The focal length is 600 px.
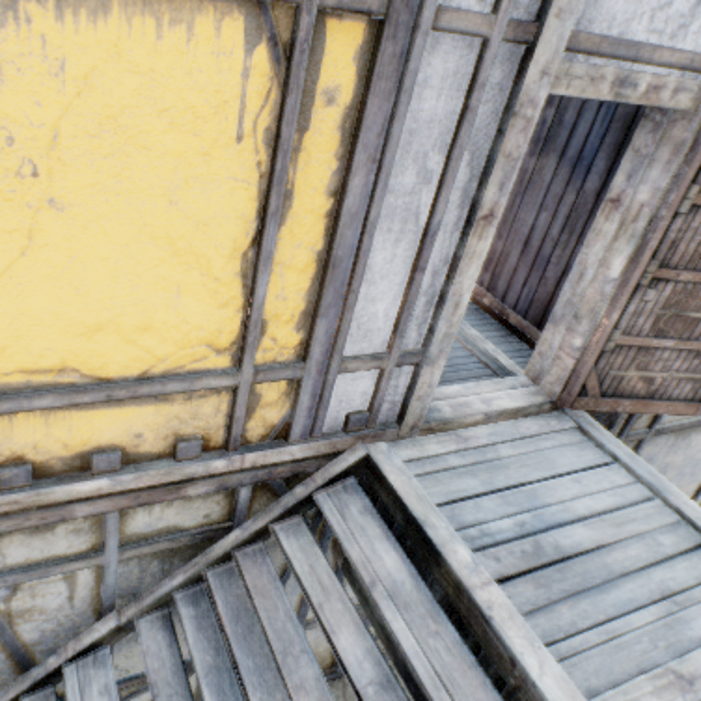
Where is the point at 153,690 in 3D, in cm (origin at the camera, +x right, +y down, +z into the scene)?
(-108, 183, 319)

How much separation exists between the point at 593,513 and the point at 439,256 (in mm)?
1803

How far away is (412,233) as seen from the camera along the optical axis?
3102 millimetres

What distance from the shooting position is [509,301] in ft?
19.0

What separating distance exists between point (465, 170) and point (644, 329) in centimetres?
204

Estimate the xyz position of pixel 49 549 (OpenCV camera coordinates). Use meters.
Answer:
(-1.63, 1.07, 3.08)

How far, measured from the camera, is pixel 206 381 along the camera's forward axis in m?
2.95

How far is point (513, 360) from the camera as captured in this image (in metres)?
5.34

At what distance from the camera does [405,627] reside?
9.90 feet

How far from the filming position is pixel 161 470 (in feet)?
10.2

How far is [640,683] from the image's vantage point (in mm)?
2872

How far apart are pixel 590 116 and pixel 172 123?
384 cm

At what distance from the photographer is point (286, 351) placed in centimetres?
314

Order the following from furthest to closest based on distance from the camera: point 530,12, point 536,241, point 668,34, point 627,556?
point 536,241, point 627,556, point 668,34, point 530,12

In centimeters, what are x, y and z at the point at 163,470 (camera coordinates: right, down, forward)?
(-102, 64, 312)

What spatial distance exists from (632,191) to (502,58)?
1.61 meters

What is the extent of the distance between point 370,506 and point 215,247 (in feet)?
5.91

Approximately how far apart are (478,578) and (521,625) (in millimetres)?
265

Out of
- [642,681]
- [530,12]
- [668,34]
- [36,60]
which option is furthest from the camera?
[668,34]

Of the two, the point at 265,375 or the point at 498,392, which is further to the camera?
the point at 498,392

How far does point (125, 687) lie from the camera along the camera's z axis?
163 inches

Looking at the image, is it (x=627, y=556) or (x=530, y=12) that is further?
(x=627, y=556)

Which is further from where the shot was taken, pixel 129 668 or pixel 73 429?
pixel 129 668
